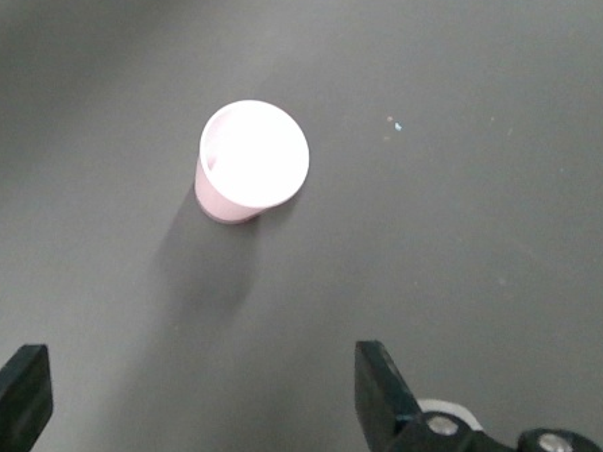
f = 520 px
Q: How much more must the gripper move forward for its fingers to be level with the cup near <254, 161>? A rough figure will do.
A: 22 cm
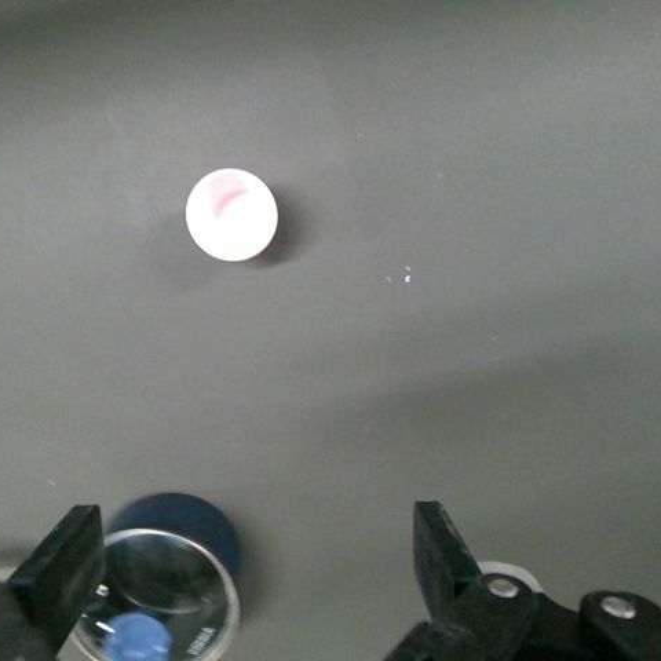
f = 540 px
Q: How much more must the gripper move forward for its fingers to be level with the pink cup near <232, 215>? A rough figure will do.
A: 33 cm
